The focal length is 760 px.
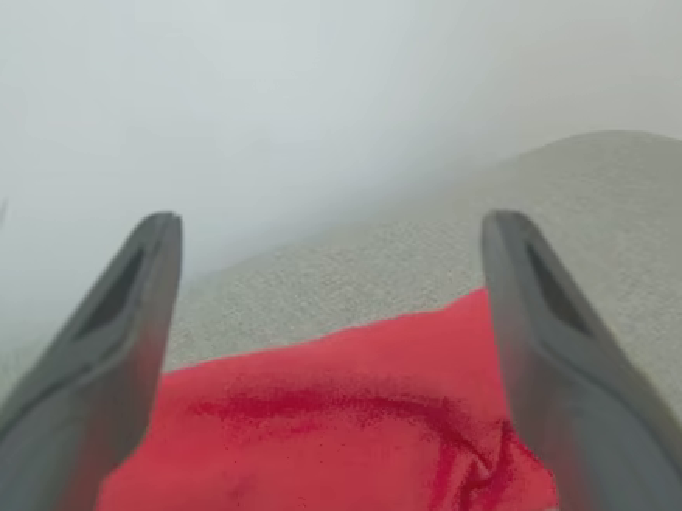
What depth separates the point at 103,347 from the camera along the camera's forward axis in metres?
0.08

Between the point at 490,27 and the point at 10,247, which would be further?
the point at 490,27

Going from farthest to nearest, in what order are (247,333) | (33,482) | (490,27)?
(490,27)
(247,333)
(33,482)

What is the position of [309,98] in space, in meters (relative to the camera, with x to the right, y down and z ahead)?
(-0.025, -0.125, 0.592)

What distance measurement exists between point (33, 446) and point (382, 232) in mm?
382

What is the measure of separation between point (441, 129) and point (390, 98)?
76mm

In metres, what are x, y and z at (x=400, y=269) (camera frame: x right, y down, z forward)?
(0.032, 0.007, 0.411)

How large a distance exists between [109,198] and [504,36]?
384 millimetres

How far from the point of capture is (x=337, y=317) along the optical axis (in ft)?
1.22

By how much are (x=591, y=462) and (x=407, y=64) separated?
0.59 metres

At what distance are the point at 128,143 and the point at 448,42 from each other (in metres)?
0.29

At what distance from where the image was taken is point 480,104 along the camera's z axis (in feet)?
2.32

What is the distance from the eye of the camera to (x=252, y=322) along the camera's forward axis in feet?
1.22

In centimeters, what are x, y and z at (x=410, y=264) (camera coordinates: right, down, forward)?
(3.8, 0.5, 41.7)

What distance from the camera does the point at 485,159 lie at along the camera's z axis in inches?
29.27

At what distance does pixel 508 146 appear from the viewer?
75.5cm

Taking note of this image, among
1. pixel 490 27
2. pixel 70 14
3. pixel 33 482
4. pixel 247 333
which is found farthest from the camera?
pixel 490 27

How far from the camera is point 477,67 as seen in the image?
0.68 m

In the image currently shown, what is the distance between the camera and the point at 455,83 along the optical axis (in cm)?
67.5

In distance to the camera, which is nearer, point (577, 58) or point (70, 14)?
point (70, 14)

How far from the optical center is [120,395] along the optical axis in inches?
3.26

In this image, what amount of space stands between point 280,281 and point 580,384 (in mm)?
326

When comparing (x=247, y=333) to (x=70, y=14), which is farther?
(x=70, y=14)
